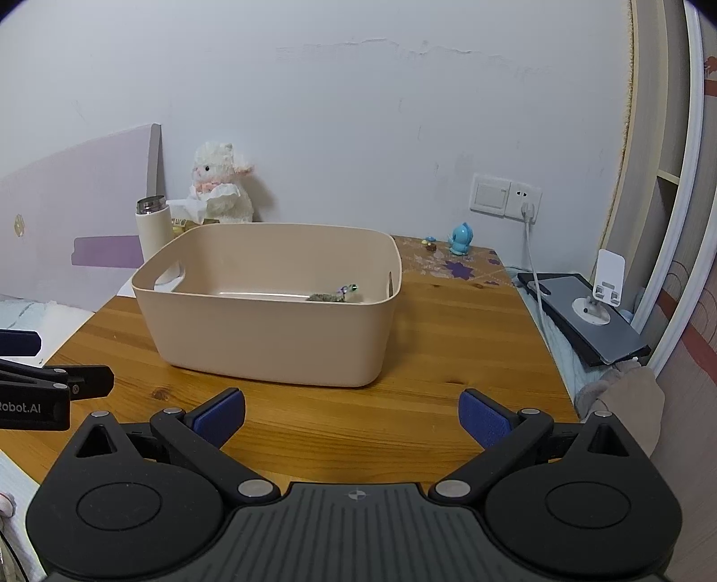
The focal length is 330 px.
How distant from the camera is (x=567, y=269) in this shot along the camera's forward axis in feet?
2.545

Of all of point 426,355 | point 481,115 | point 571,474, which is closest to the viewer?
point 571,474

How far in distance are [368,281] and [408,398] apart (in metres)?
0.191

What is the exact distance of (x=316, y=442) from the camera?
307mm

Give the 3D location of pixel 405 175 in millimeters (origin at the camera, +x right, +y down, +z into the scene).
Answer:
(111, -315, 709)

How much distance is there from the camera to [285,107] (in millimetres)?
641

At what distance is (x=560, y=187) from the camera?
662mm

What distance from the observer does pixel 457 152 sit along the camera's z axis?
66.3 centimetres

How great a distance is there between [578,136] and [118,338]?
101.2 centimetres

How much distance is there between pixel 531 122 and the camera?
59.2 centimetres

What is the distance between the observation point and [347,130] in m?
0.663

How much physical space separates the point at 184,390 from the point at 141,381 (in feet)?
0.219

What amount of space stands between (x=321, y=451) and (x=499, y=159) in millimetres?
703

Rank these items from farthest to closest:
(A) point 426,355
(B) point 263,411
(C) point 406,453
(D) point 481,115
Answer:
(D) point 481,115, (A) point 426,355, (B) point 263,411, (C) point 406,453

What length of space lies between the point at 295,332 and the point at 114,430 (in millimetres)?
242

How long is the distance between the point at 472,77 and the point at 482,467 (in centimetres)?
77.2

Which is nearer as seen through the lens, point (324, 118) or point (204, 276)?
point (204, 276)

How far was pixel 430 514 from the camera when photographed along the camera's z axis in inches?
1.98

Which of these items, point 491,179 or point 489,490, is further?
point 491,179

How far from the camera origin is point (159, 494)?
49 mm

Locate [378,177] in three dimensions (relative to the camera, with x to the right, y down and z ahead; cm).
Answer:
(5.0, -31.3, 71.8)

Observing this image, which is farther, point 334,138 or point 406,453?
point 334,138

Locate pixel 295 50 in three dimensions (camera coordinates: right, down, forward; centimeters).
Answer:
(-13.7, -58.6, 56.3)
